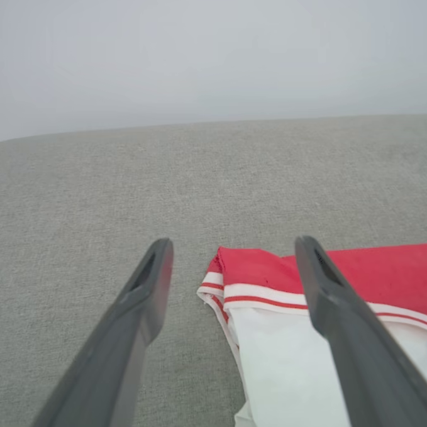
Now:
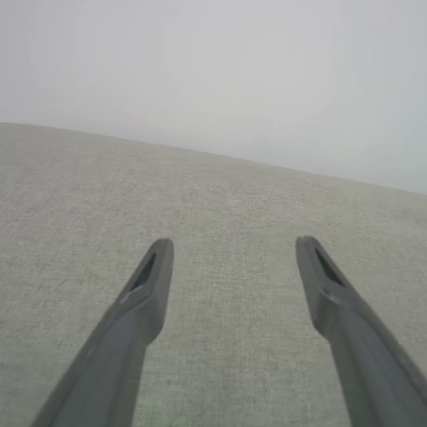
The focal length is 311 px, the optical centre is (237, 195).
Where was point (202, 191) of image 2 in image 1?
[195, 177]
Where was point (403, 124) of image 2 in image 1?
[390, 38]
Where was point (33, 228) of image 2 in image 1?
[62, 254]
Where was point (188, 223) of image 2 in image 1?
[189, 216]
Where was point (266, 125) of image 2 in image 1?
[248, 74]
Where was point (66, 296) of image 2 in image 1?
[106, 308]
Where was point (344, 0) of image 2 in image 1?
out of view
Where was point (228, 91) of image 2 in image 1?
[201, 50]
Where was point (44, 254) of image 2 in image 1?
[78, 275]
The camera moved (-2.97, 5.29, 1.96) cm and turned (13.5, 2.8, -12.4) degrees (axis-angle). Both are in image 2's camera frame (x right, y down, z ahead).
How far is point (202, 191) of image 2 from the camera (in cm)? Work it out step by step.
In image 1: (195, 177)
Lens distortion: small
With the camera's turn undone = (195, 177) rotated by (-13.5, -2.8, 12.4) degrees = (176, 240)
Disparity in y = 240 - 191 = 49 px
Pixels from centre = 240 - 195 = 45 px
Depth = (focal length * move down - pixels from centre * move ahead) / disparity = (311 * 5.29 - 45 * 1.96) / 49 = (1645.19 - 88.2) / 49 = 1556.99 / 49 = 31.8 cm
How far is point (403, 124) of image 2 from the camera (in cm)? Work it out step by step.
In image 1: (390, 38)
Lens distortion: small
With the camera's turn undone = (390, 38) rotated by (-13.5, -2.8, 12.4) degrees = (381, 154)
Disparity in y = 154 - 124 = 30 px
Pixels from centre = 154 - 195 = -41 px
Depth = (focal length * move down - pixels from centre * move ahead) / disparity = (311 * 5.29 - (-41) * 1.96) / 30 = (1645.19 - (-80.36)) / 30 = 1725.55 / 30 = 57.5 cm
